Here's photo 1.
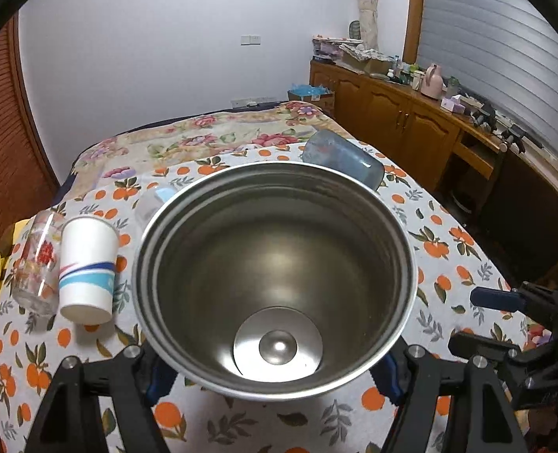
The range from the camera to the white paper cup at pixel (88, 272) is 15.0 cm.
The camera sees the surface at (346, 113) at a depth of 173.1 cm.
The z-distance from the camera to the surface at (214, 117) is 120.6 cm.
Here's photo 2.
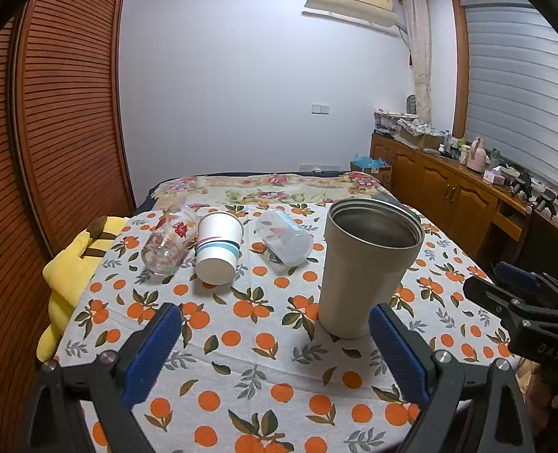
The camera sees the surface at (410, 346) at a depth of 7.1 cm.
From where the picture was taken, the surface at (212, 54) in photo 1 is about 155.5 cm away.
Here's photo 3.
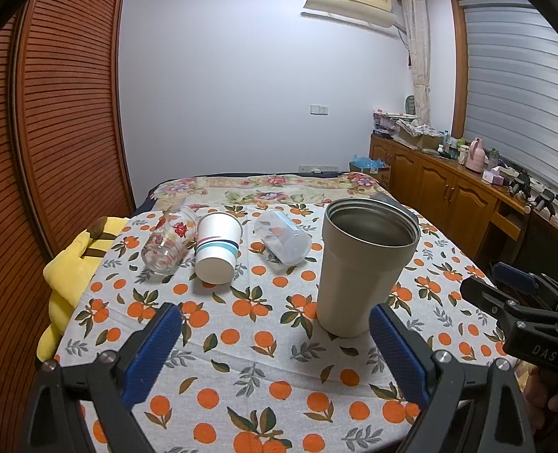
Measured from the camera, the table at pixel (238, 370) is 20.3 cm away.
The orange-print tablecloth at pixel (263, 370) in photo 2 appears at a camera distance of 20.3 cm.
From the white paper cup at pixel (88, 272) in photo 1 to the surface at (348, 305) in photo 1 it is 19.6 cm.
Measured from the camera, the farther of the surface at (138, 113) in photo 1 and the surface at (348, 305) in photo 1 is the surface at (138, 113) in photo 1.
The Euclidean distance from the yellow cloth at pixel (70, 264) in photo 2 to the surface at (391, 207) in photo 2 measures 61.8 cm.
